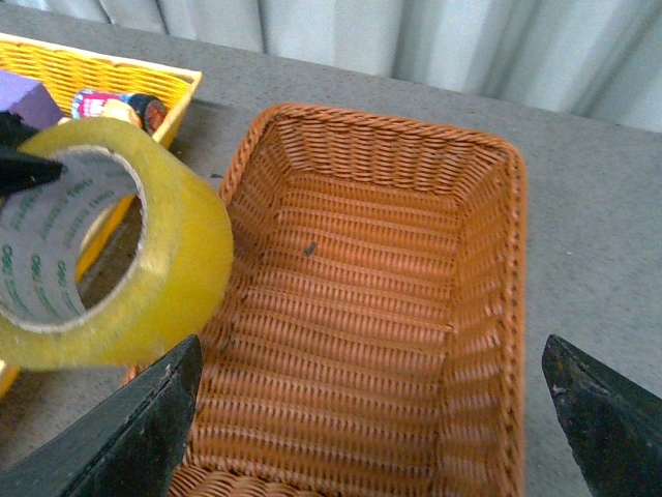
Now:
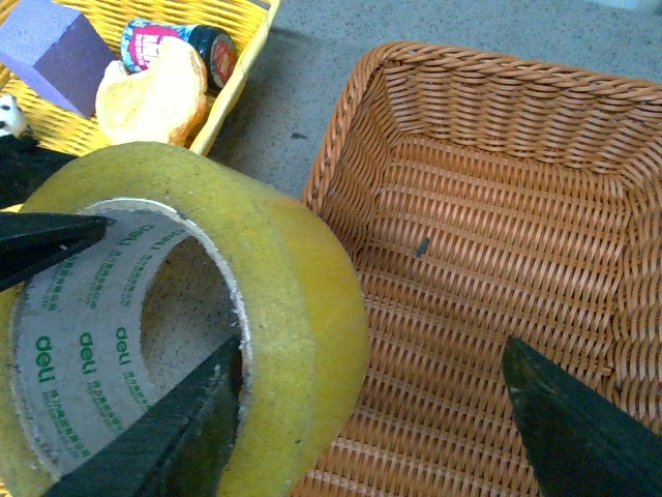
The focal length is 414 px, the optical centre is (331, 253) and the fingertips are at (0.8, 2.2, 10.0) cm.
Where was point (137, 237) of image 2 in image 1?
[80, 190]
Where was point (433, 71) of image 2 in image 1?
[313, 123]
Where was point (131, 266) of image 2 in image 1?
[73, 216]
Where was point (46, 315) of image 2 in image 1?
[11, 231]
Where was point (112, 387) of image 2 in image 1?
[52, 295]
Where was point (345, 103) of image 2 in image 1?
[246, 143]
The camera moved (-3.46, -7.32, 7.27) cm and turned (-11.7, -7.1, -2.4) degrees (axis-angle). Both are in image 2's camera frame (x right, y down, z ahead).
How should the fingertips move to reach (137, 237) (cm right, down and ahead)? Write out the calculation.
In image 1: (80, 190)
Lens distortion: small
With the camera's turn undone = (80, 190) rotated by (11.7, 7.1, 2.4) degrees = (139, 97)
Shift in y = 97 − 237 = -140 px
Pixels from centre = 97 − 253 = -156 px
Depth = (focal length × move down − pixels from centre × move ahead) / shift = (414 × (-7.32) − (-156) × 7.27) / (-140) = (-3030.48 − (-1134.12)) / (-140) = -1896.36 / (-140) = 13.5 cm
Right of the camera = (x − centre x) × depth / focal length = (137 − 331) × 13.5 / 414 = -6.3 cm
Down from the camera = (y − centre y) × depth / focal length = (237 − 253) × 13.5 / 414 = -0.5 cm
From the fingertips = (right, down, depth) − fingertips = (-6.3, -0.5, 13.5) − (0.8, 2.2, 10.0) = (-7.1, -2.7, 3.5) cm
Between the fingers? no
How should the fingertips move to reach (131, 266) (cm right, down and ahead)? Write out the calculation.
In image 1: (73, 216)
Lens distortion: small
With the camera's turn undone = (73, 216) rotated by (11.7, 7.1, 2.4) degrees = (134, 124)
Shift in y = 124 − 266 = -142 px
Pixels from centre = 124 − 253 = -129 px
Depth = (focal length × move down − pixels from centre × move ahead) / shift = (414 × (-7.32) − (-129) × 7.27) / (-142) = (-3030.48 − (-937.83)) / (-142) = -2092.65 / (-142) = 14.7 cm
Right of the camera = (x − centre x) × depth / focal length = (131 − 331) × 14.7 / 414 = -7.1 cm
Down from the camera = (y − centre y) × depth / focal length = (266 − 253) × 14.7 / 414 = 0.5 cm
From the fingertips = (right, down, depth) − fingertips = (-7.1, 0.5, 14.7) − (0.8, 2.2, 10.0) = (-7.9, -1.7, 4.7) cm
Between the fingers? no
